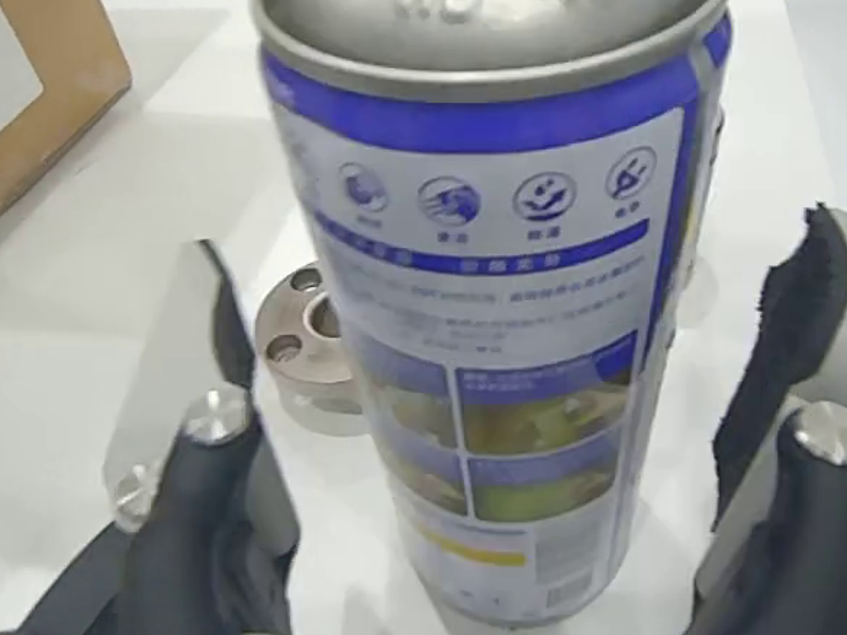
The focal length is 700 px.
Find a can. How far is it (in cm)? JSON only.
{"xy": [495, 184], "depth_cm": 7.7}
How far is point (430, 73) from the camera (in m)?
0.070
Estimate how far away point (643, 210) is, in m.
0.084
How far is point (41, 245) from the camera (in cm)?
29.5
